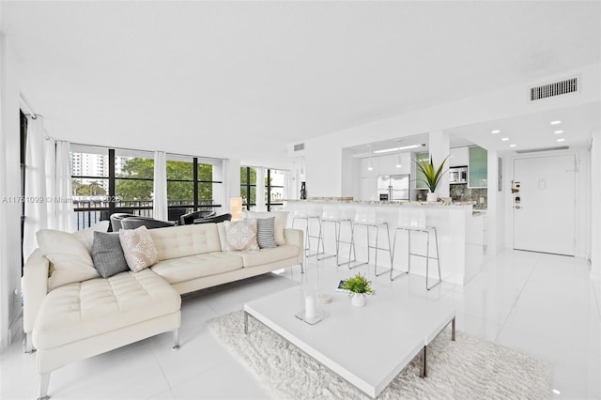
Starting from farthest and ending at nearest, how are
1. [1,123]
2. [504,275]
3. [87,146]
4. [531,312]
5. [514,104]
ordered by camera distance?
[87,146]
[504,275]
[514,104]
[531,312]
[1,123]

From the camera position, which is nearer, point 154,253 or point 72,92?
point 154,253

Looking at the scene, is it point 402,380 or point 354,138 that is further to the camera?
point 354,138

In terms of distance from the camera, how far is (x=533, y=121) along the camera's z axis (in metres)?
3.48

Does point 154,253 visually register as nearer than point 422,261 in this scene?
Yes

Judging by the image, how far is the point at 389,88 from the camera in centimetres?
339

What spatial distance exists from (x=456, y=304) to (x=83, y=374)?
3.30m

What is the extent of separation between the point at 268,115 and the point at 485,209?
4944 mm

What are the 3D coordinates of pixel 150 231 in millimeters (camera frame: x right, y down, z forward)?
(-1713, 360, 3105)

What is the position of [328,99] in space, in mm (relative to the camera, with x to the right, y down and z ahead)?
(380, -1386, 3729)

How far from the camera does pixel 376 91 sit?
3.48 m

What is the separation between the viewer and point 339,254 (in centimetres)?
516

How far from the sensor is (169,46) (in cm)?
245

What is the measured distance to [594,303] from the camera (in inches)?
115

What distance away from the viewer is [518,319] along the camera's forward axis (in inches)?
99.3

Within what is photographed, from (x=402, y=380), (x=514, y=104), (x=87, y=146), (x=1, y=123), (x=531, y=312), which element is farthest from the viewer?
(x=87, y=146)

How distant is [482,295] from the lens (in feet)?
10.4

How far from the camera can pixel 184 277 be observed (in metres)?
2.69

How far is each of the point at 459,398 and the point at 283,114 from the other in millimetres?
3967

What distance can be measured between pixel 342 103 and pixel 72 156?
709 centimetres

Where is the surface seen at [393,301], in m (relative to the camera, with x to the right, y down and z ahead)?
(0.75, 0.82, 2.17)

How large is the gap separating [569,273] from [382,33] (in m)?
4.48

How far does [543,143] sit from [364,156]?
3286mm
